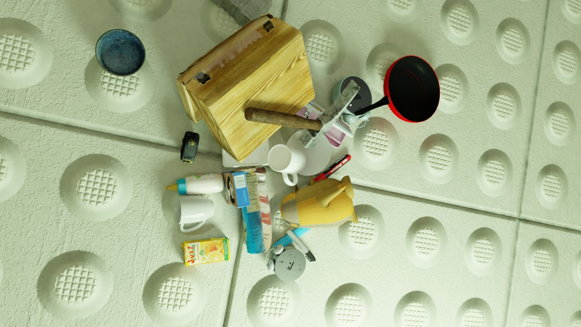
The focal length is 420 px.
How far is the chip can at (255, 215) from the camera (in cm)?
113.2
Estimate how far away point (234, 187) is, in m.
1.057
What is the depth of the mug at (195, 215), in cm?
108.7
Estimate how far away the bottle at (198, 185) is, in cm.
109.0
